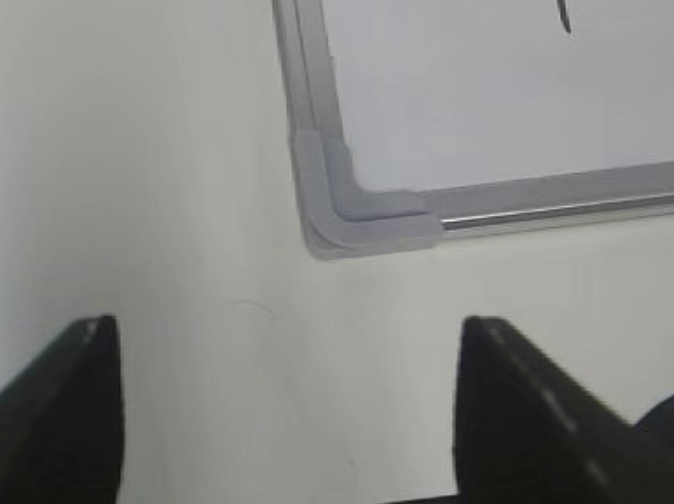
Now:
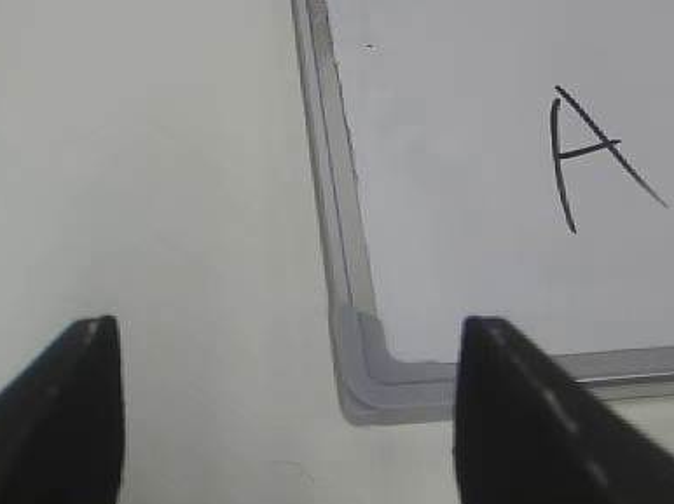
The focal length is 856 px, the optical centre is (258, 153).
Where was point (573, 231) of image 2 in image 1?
[568, 31]
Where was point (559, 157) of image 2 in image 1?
out of view
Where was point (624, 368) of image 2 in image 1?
[612, 190]
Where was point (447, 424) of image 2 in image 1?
[419, 257]
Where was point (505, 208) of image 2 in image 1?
[490, 5]
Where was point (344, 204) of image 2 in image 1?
[305, 6]
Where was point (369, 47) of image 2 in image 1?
out of view
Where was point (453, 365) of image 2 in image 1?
[427, 194]
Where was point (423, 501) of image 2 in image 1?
[392, 340]
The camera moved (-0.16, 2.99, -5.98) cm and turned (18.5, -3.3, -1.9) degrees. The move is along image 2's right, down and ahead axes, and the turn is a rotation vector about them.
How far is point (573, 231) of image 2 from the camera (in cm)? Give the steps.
In image 1: (568, 31)
Lens distortion: small
Corrected for the turn = (568, 31) rotated by (-18.5, 3.3, 1.9) degrees = (628, 322)
Disparity in y = 322 - 231 = 91 px
Pixels from centre = 322 - 153 = 169 px
Depth = (focal length · move down - pixels from centre · move ahead) / disparity = (856 · 2.99 - 169 · (-5.98)) / 91 = (2559.44 - (-1010.62)) / 91 = 3570.06 / 91 = 39.2 cm
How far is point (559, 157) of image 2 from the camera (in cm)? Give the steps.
In image 1: out of view, so can't triangulate
Depth ≈ 41.4 cm
